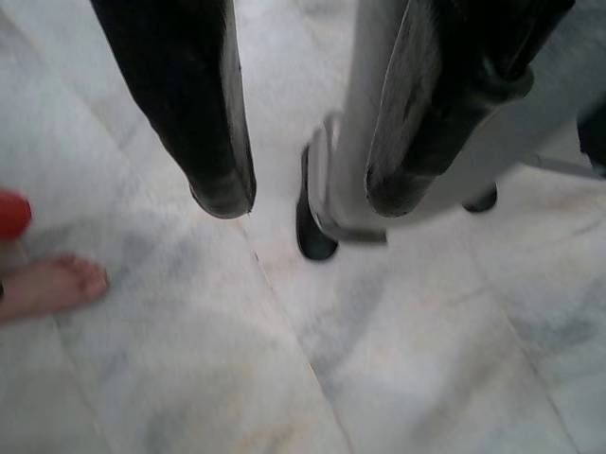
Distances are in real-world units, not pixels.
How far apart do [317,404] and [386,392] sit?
107 mm

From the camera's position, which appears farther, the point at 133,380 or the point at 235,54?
the point at 133,380

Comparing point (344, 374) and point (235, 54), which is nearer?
point (235, 54)

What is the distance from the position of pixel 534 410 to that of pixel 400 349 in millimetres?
236

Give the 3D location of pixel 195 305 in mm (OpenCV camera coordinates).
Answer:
(-161, 114, 563)

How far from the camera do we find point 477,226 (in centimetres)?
60.1

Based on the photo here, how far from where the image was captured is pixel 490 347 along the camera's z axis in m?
0.585

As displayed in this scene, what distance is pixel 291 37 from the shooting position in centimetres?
60.9

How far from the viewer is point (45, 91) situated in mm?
582

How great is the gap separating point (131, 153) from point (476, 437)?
27.30 inches

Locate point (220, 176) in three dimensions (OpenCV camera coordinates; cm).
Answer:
(-1.7, -1.1, 7.6)

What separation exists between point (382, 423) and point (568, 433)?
298 mm

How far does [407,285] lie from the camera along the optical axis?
0.586 metres

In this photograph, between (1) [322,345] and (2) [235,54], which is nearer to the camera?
(2) [235,54]

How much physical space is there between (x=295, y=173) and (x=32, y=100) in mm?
424

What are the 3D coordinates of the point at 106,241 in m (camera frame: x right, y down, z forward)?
(-0.297, 0.017, 0.565)

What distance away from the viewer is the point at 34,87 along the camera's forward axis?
1.906 ft

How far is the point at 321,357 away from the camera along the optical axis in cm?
56.7

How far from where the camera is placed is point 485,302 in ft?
1.939

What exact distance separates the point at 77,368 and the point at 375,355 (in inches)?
17.54

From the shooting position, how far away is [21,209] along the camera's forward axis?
1.816 feet
